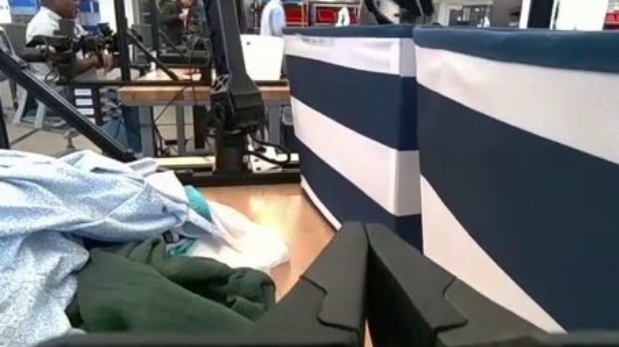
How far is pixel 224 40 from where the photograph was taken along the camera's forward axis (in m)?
0.70

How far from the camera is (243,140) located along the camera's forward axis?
753mm

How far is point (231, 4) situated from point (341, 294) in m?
0.70

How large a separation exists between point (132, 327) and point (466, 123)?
0.870 ft

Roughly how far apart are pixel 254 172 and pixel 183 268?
0.42 meters

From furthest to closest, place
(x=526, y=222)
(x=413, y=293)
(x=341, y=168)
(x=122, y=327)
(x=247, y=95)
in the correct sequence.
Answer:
1. (x=247, y=95)
2. (x=341, y=168)
3. (x=122, y=327)
4. (x=526, y=222)
5. (x=413, y=293)

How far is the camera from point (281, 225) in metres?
0.60

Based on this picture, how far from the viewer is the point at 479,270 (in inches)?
9.24

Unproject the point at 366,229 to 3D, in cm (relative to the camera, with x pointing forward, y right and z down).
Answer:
(9.9, 1.3, 1.3)

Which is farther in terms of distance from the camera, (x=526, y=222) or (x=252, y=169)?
(x=252, y=169)

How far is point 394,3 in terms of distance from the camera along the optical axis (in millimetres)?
522

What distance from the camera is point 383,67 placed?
367 mm

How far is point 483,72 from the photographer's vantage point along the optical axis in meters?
0.19

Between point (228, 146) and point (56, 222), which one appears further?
point (228, 146)

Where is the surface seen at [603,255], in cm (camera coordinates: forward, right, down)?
(13.3, 9.1, 2.5)

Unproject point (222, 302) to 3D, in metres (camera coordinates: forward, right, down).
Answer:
(0.366, -0.072, 0.107)

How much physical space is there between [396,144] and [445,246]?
0.386 ft

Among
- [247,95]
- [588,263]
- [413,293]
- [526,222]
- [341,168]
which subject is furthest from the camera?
[247,95]

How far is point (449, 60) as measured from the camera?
22.5 centimetres

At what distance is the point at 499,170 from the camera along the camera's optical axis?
0.19 m

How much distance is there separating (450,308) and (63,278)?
349mm

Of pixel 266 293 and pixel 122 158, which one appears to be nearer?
pixel 266 293

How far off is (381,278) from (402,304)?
0.01 meters
